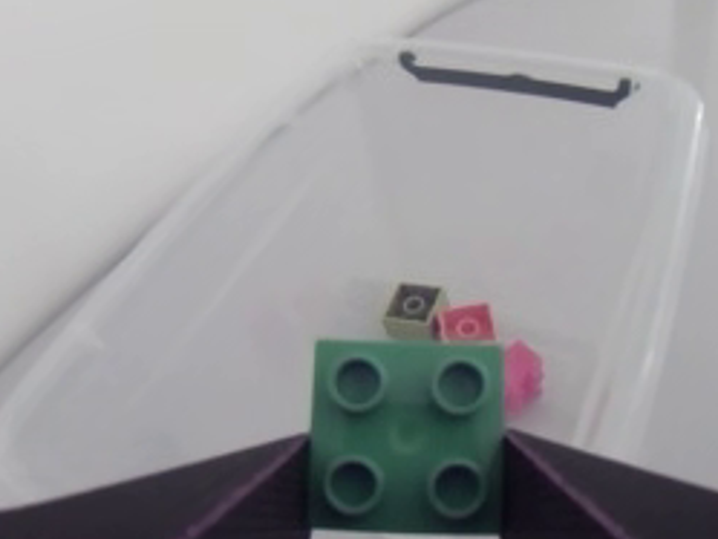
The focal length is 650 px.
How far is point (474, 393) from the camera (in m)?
0.10
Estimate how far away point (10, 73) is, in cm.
38.1
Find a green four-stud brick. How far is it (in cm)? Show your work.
Pixel: (408, 428)
Endpoints: (309, 436), (500, 436)
Apparent size = 500 - 309 = 191 px
Real size ≈ 2.9 cm
Distance = focal length · real size / apparent size = 650 · 2.9 / 191 = 9.9 cm
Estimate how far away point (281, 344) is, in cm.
31.5
